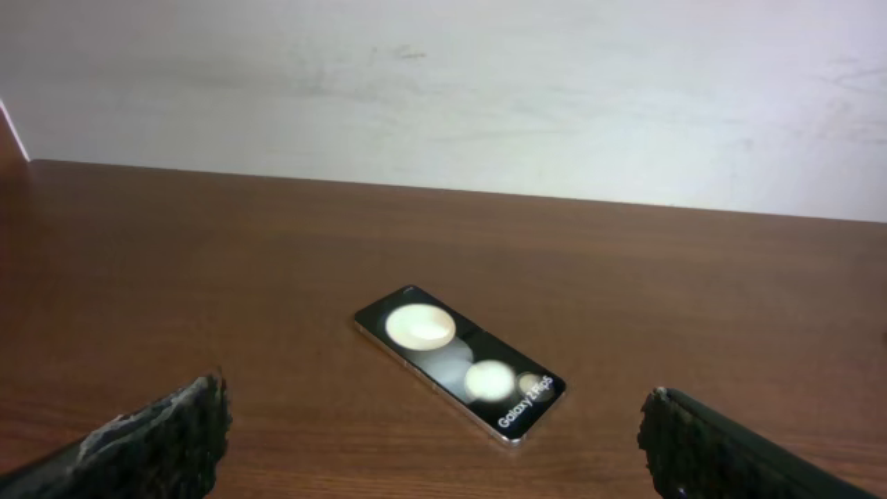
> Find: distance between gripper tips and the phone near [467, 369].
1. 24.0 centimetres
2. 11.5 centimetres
1
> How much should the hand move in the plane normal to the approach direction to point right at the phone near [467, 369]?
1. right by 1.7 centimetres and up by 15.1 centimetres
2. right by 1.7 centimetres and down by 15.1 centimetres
2
